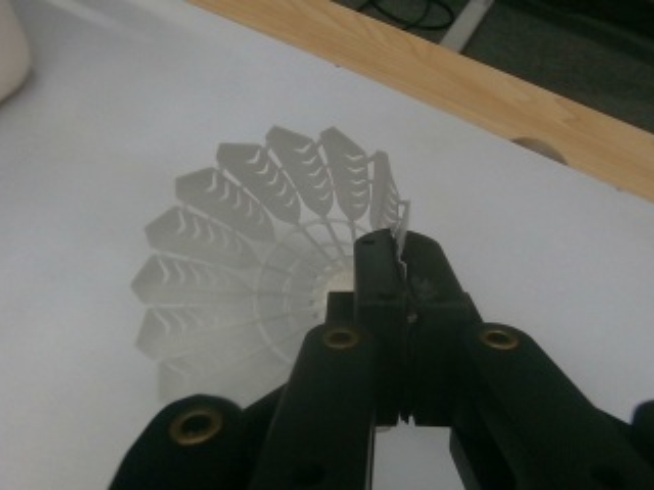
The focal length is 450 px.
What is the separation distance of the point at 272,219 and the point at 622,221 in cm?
22.1

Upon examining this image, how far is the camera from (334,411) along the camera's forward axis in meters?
0.06

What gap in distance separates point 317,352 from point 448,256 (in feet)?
0.59

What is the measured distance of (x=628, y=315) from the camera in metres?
0.23

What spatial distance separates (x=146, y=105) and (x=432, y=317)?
24.6 centimetres

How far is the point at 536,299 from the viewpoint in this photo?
0.23m

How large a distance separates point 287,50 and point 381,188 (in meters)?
0.19

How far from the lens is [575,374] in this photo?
0.21m

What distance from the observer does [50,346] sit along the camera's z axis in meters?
0.19

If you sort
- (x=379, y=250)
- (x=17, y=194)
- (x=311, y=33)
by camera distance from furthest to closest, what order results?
1. (x=311, y=33)
2. (x=17, y=194)
3. (x=379, y=250)

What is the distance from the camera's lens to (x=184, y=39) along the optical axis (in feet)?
0.98

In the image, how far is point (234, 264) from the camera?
0.17m

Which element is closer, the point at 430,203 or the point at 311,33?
the point at 430,203

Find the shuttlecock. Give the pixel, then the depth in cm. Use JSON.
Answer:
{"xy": [254, 268], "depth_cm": 16.7}

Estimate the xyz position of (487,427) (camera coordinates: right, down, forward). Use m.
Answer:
(0.023, 0.026, 0.062)

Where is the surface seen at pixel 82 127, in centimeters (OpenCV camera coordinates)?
(-13.6, -6.6, 25.4)

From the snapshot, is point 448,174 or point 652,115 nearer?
point 448,174

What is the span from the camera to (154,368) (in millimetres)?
194
